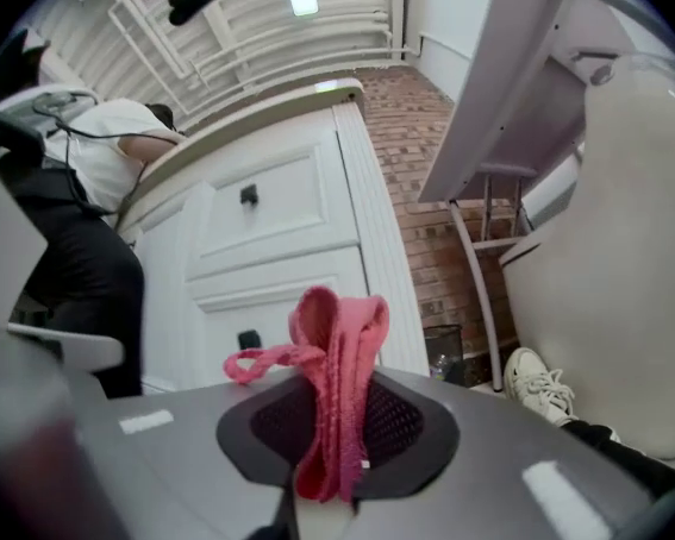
distance between point (416, 198) and point (185, 299) (cm)	88.5
point (431, 276) z-depth (cm)	66.8
closer: point (324, 136) or point (416, 198)	point (324, 136)
point (324, 136)–point (187, 336) distance (cm)	40.6
